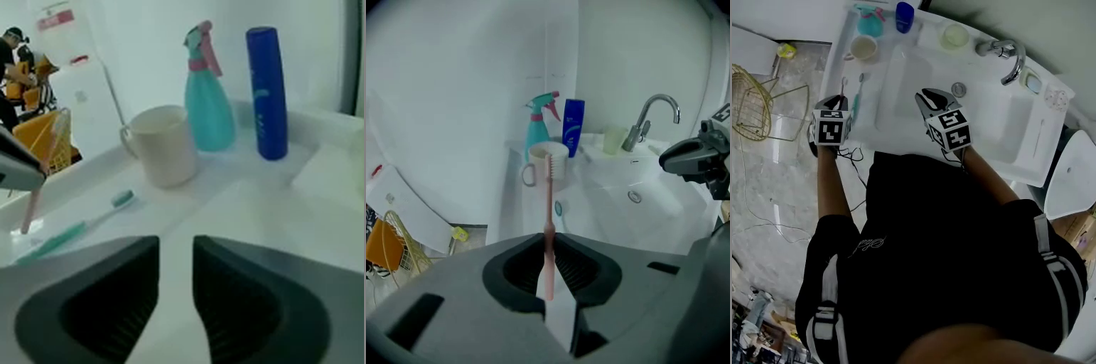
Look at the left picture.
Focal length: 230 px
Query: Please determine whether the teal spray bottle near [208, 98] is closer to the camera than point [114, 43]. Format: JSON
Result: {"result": true}
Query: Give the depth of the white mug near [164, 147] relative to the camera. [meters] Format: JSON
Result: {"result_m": 0.286}
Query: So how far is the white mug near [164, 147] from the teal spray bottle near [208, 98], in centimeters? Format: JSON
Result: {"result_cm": 11.1}
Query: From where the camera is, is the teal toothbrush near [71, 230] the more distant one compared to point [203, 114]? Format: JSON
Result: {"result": false}
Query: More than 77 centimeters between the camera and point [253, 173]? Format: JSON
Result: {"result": false}
